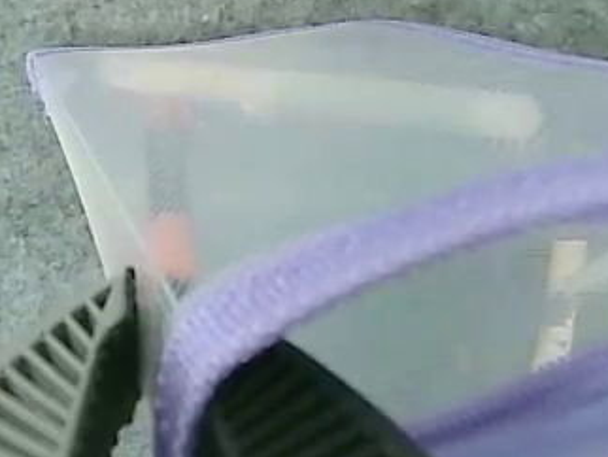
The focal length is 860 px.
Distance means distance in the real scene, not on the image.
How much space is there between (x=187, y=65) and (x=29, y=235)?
0.245 feet

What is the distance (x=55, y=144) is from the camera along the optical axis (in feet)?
0.869

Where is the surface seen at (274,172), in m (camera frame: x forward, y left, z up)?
(0.254, 0.009, 0.016)

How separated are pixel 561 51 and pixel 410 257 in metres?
0.216

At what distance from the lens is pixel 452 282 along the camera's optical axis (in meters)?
0.268

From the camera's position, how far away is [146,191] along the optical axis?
25.5 centimetres

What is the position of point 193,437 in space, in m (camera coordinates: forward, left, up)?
(0.106, 0.014, -0.025)

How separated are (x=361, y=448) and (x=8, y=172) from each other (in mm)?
198

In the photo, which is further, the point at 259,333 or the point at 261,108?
the point at 261,108

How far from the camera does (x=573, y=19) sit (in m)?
0.308

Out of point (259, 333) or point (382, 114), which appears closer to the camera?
point (259, 333)

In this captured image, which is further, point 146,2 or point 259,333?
point 146,2

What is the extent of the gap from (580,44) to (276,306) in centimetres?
23.7

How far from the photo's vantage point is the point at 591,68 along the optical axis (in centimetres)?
30.3

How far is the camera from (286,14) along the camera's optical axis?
0.947 ft

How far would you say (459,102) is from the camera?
11.33 inches

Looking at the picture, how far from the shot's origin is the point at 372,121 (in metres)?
0.275

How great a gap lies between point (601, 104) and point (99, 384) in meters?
0.239

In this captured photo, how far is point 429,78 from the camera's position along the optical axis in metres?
0.289

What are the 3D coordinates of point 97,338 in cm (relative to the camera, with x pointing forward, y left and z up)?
(10.9, 2.6, -1.4)

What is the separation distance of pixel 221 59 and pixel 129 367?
0.573 feet
